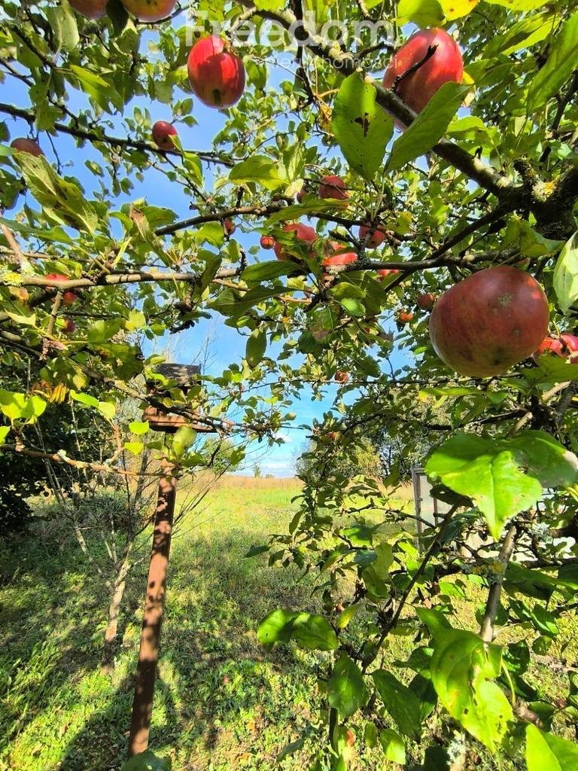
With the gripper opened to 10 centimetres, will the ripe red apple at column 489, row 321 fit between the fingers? Yep.
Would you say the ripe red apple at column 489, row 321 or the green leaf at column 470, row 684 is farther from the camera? The ripe red apple.
